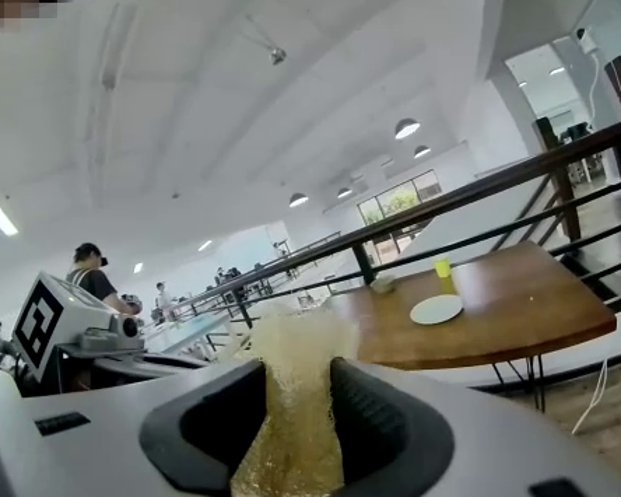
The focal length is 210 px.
What's the camera's distance to the yellowish sponge? Answer 'NOT_FOUND' if you can't see it. It's about 0.09 m away.
Do you have the plate in sight? Yes.
Quick one: depth of the spot at pixel 192,161? Its depth is about 3.76 m.
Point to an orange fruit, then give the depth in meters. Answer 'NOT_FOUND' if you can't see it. NOT_FOUND
